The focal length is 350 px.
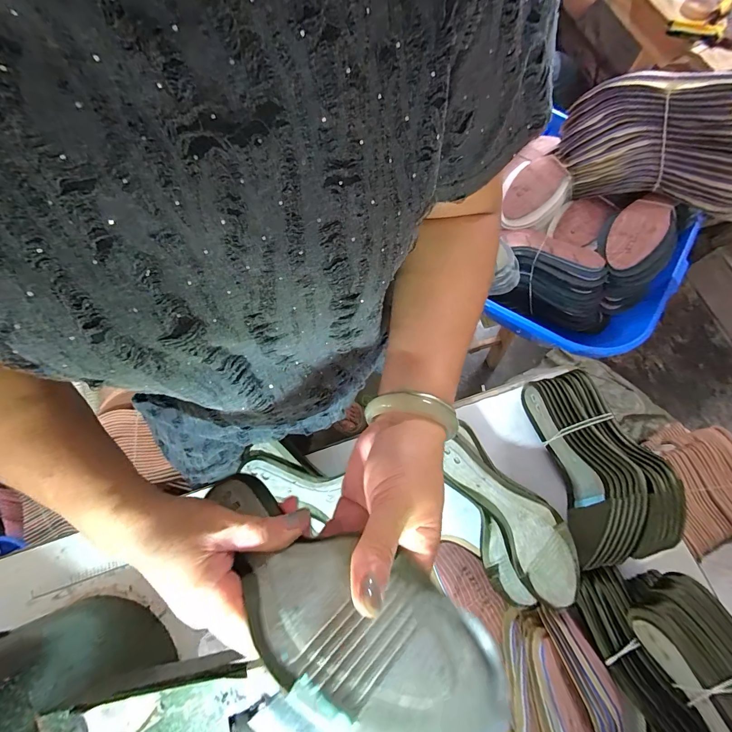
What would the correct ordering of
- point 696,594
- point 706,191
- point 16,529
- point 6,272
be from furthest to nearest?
point 16,529
point 706,191
point 696,594
point 6,272

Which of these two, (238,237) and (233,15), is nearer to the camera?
(233,15)

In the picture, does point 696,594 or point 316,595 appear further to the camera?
point 696,594

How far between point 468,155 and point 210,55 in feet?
0.546

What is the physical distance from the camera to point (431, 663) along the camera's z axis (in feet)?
0.576

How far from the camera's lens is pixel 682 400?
4.476 feet

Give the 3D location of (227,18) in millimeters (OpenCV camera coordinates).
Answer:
(-48, -120, 122)

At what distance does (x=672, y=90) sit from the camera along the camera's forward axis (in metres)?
0.544

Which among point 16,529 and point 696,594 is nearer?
point 696,594

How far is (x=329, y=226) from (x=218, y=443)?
1.312 feet

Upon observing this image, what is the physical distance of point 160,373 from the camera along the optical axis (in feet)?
0.664

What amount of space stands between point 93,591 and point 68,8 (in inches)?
24.24

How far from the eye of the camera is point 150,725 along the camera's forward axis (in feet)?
0.930

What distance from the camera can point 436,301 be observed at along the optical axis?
0.283 meters

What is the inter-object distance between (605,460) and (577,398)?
0.091 metres

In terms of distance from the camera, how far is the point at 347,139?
0.153 meters

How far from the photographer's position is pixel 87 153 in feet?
0.438

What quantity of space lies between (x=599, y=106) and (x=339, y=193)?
69.6 centimetres

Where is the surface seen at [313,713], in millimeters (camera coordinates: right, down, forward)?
(-24, 159, 161)

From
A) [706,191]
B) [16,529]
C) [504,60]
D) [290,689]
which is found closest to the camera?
[290,689]

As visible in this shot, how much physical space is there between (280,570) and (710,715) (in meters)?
0.469

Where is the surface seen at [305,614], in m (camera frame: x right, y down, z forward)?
(-0.031, 0.129, 0.183)

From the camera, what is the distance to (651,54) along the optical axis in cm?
105.6
